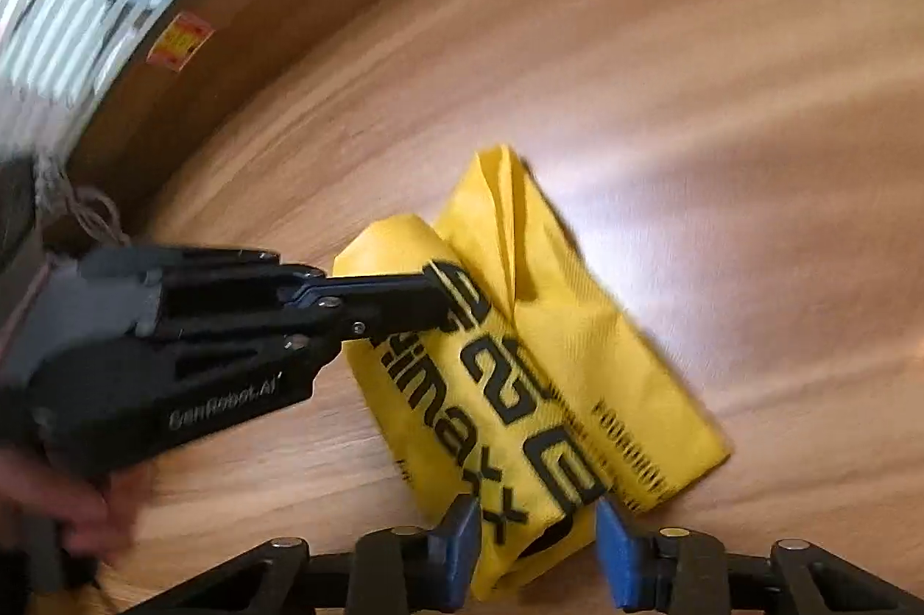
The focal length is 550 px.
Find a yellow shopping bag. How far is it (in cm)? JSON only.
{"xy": [537, 406], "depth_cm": 17.4}
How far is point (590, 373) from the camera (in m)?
0.203
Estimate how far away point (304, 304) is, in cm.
14.4
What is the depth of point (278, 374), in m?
0.128
